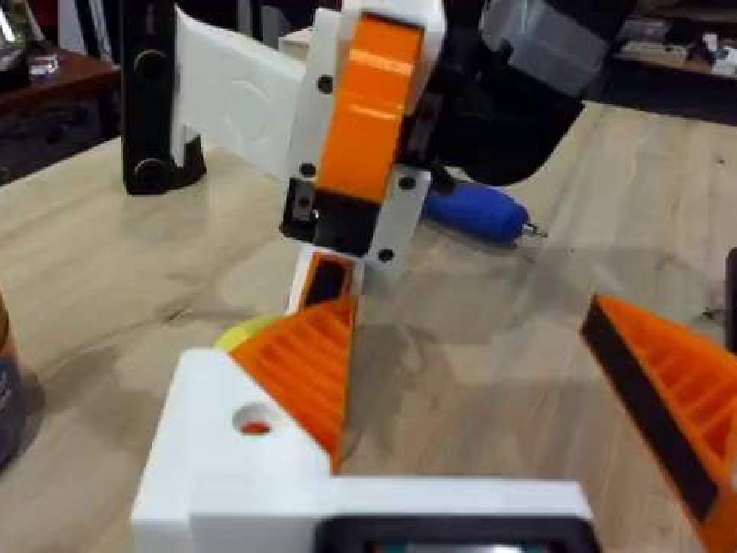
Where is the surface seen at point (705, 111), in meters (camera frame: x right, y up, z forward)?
(0.912, 0.448, 1.600)

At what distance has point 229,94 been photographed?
0.938ft

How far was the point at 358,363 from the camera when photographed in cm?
40.5

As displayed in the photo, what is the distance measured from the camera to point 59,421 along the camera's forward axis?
0.34m

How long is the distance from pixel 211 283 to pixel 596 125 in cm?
62.7

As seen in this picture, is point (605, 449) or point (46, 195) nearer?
point (605, 449)

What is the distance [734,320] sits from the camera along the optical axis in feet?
1.50

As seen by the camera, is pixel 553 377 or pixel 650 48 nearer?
pixel 553 377

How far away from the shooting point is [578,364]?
0.42m

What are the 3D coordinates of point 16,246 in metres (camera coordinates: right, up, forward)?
(-0.330, 0.028, 0.500)

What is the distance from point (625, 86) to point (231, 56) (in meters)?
1.69

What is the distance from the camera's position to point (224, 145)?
300mm

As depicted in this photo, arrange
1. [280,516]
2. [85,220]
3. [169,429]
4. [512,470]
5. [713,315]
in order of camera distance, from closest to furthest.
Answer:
[280,516] < [169,429] < [512,470] < [713,315] < [85,220]

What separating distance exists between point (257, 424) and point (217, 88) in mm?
210

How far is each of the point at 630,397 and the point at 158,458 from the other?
0.14 m

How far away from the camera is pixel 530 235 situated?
568 mm

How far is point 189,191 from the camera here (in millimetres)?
606

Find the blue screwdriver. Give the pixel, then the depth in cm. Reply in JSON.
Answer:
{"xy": [476, 208], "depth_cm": 53.4}
